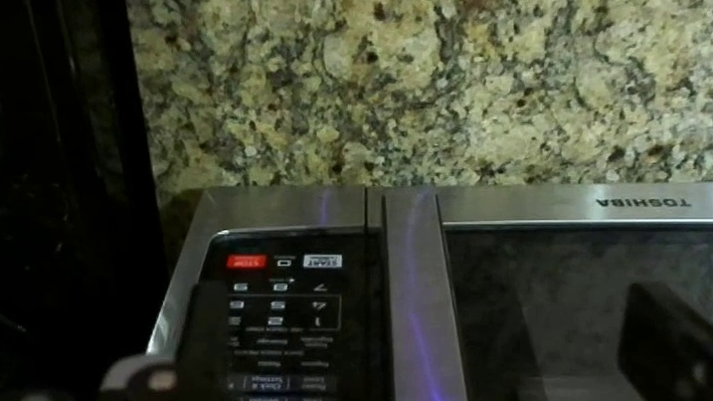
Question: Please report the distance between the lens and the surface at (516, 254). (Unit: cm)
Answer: That's 39.3cm.

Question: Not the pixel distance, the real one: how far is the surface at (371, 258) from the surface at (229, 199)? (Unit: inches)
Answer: 4.1in or so.

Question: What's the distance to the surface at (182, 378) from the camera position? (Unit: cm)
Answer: The camera is 11.2cm from the surface at (182, 378).

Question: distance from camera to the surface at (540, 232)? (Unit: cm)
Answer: 40.3cm, roughly.

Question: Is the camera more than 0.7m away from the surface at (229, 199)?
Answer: No

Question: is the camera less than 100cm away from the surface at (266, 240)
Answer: Yes

